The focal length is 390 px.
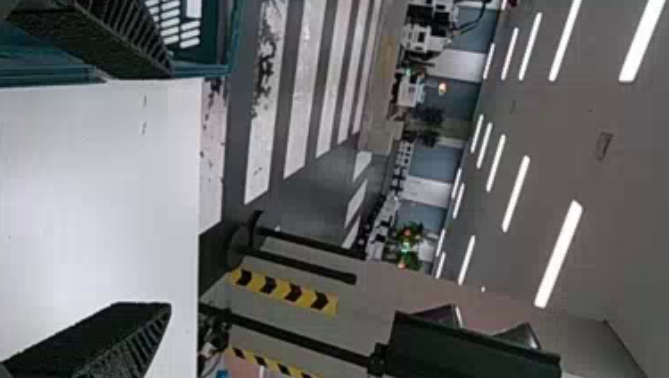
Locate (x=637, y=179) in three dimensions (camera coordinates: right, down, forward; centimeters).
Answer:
(228.1, -7.4, 299.2)

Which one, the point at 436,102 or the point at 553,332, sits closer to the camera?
the point at 553,332

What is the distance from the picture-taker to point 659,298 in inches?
96.49

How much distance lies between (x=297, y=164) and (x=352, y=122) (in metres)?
2.347

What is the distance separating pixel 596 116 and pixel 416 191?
1145.2 centimetres

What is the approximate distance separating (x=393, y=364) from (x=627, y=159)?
2.769 m

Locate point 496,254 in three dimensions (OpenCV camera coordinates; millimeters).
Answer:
(2654, 1069, 6442)

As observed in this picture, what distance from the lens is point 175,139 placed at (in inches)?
24.08

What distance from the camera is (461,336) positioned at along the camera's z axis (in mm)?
1745

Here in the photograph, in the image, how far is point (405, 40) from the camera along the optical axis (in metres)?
8.508

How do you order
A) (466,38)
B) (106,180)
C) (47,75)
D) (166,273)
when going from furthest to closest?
(466,38) > (166,273) > (106,180) > (47,75)

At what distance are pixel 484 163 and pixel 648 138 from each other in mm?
6908

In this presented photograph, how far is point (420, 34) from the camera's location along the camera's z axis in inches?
332.88

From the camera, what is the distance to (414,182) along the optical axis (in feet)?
50.232

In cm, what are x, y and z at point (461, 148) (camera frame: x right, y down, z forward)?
(463.3, -147.9, 1442.1)

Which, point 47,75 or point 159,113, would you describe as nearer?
point 47,75

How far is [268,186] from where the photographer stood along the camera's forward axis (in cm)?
310.4

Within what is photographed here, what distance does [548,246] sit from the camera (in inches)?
171.78

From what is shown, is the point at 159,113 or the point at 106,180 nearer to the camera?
the point at 106,180

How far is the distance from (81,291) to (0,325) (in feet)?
0.327

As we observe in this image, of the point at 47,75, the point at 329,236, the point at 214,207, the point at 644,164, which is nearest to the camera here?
the point at 47,75

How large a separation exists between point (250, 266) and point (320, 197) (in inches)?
82.95

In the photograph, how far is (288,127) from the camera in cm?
325.6
